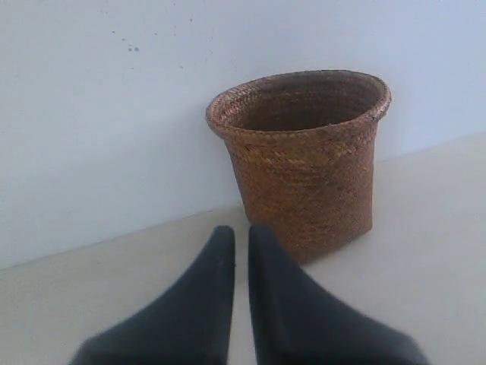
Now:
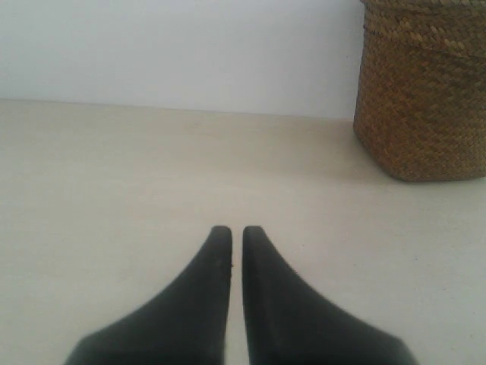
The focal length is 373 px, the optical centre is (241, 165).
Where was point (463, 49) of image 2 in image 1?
[305, 163]
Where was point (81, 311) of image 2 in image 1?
out of view
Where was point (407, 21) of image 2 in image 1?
[255, 150]
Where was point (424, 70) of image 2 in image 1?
[282, 182]
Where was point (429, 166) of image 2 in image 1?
[315, 248]
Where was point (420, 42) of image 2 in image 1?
[271, 164]
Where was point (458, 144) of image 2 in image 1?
[330, 226]
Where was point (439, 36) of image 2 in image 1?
[283, 158]
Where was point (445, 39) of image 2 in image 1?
[289, 160]
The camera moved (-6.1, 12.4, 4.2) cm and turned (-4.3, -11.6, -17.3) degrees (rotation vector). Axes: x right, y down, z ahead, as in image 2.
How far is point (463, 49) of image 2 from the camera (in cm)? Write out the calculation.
Match in image 1: (305, 163)
Lens distortion: small
Without the rotation = (305, 163) rotated by (4.3, 11.6, 17.3) degrees = (388, 166)
Shift in y = 166 - 49 = 117 px
Pixels from centre = 166 - 165 = 1 px
Depth = (focal length * move down - pixels from centre * move ahead) / shift = (373 * 12.4 - 1 * 4.2) / 117 = (4625.2 - 4.2) / 117 = 4621 / 117 = 39.5 cm
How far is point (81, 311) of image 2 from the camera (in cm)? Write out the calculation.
Match in image 1: out of view, so can't triangulate
Depth by eye ~ 32.1 cm
